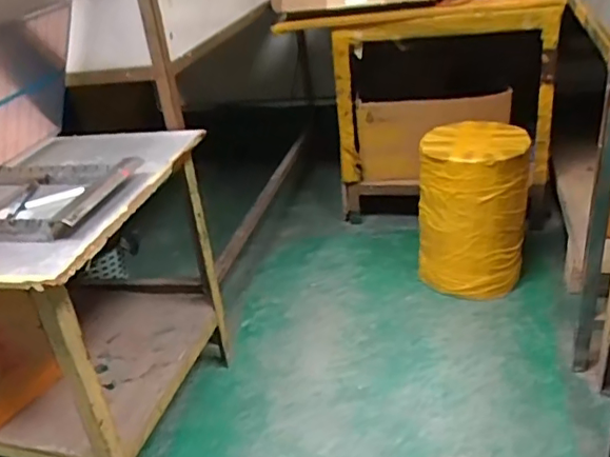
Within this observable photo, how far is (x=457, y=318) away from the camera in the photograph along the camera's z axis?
130.6 centimetres

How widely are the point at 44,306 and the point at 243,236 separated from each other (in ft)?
2.182

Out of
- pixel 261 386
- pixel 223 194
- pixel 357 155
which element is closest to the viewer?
pixel 261 386

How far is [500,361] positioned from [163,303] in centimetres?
66.1

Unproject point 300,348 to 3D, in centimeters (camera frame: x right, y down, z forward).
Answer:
(-0.9, 24.8, 123.4)

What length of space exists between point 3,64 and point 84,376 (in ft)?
1.846

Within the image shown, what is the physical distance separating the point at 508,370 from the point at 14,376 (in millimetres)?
879

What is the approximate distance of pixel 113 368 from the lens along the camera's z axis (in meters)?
1.025

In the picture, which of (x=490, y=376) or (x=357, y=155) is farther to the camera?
(x=357, y=155)

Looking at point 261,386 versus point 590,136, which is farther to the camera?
point 590,136

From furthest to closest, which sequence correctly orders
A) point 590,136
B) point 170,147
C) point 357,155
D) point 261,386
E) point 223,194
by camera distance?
1. point 590,136
2. point 223,194
3. point 357,155
4. point 261,386
5. point 170,147

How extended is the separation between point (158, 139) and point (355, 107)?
2.175 ft

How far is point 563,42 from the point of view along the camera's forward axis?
161.7 cm

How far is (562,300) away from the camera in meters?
1.294

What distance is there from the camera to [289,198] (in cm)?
185.0

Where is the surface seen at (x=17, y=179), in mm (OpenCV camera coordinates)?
(-437, -74, 884)

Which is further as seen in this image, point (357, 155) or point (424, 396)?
point (357, 155)

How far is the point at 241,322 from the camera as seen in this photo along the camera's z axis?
132.1 cm

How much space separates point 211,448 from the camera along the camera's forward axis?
3.313 feet

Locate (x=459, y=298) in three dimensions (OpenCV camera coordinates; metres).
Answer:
(0.346, 0.157, 1.350)

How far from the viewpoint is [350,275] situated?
1.466 meters

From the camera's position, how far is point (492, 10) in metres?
1.495

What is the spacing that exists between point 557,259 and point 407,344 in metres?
0.504
